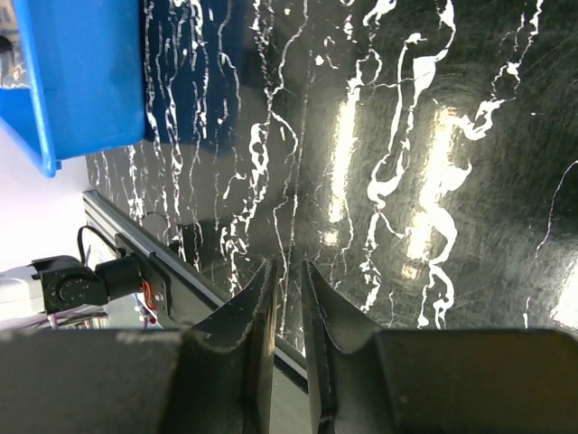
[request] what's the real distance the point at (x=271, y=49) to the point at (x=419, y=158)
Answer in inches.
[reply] 6.0 in
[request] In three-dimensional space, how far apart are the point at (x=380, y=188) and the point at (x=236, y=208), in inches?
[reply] 6.8 in
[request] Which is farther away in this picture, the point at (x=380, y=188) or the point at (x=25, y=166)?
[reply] the point at (x=25, y=166)
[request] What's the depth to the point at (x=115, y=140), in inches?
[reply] 17.4 in
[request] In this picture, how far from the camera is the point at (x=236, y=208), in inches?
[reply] 14.3 in
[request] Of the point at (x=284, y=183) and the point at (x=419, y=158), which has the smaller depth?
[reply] the point at (x=419, y=158)
